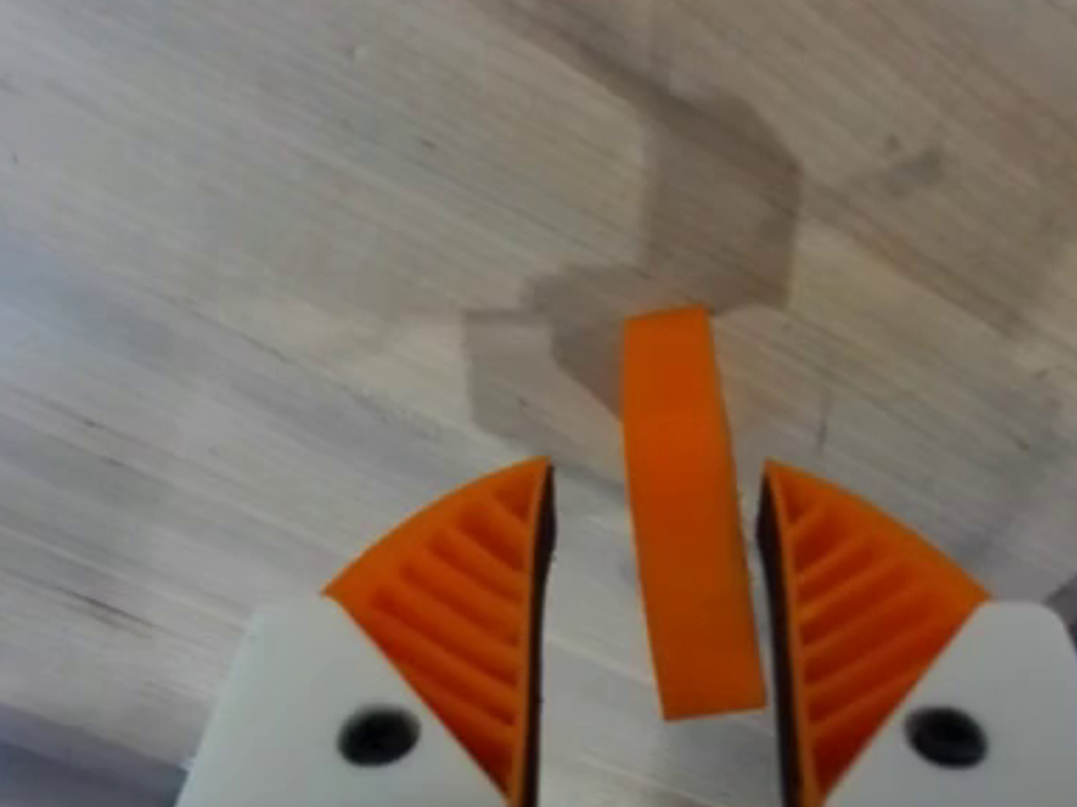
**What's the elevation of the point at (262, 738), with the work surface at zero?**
It's 156 millimeters up.

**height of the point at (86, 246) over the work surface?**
Its height is 0 millimeters.

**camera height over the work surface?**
The camera is at 221 millimeters.

